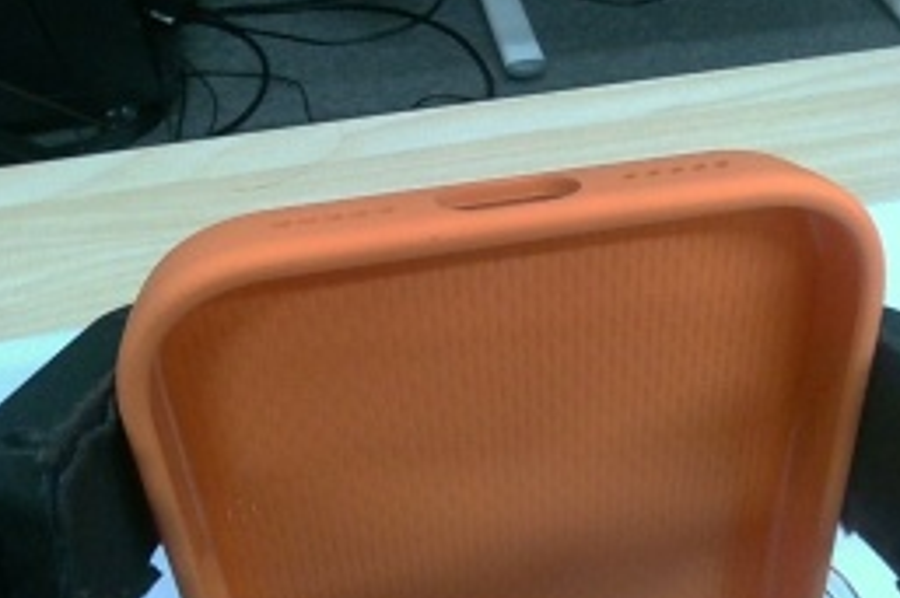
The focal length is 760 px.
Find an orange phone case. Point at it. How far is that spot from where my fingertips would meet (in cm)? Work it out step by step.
Where the fingertips would meet: at (503, 330), depth ≈ 11.2 cm
Orange phone case: at (492, 389), depth ≈ 7.9 cm
Ahead = object depth − fingertip depth = 7.9 − 11.2 = -3.3 cm
Right of the fingertips ≈ -0.4 cm
Down from the fingertips ≈ 0.4 cm
Distance = √(ahead² + right² + down²) = √((-3.3)² + (-0.4)² + 0.4²) = 3.3 cm
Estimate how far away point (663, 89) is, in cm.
32.5
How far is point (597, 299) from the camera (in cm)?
7.5
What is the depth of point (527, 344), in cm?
7.7
